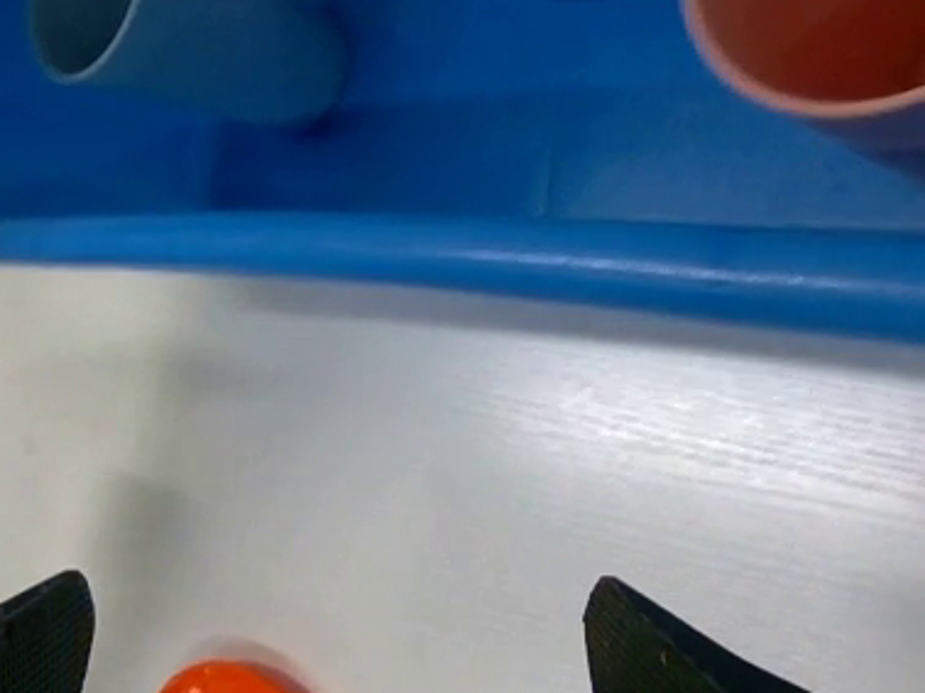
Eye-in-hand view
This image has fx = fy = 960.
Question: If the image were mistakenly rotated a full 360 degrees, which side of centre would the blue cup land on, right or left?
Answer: Left.

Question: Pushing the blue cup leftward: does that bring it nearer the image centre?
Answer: No.

